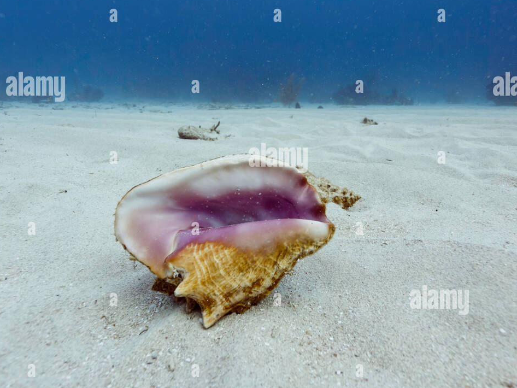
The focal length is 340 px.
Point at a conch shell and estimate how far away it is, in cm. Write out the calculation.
Pixel: (224, 229)
Endpoints: (119, 241), (358, 197)
Size in the image = √((358 − 119)² + (241 − 197)²) = 243 px
Physical size ≈ 21.0 cm
Distance = focal length × physical size ÷ size in the image = 340 × 21.0 ÷ 243 = 29.4 cm
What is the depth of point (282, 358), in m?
0.246
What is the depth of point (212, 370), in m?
0.239
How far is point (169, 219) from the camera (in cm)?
31.1
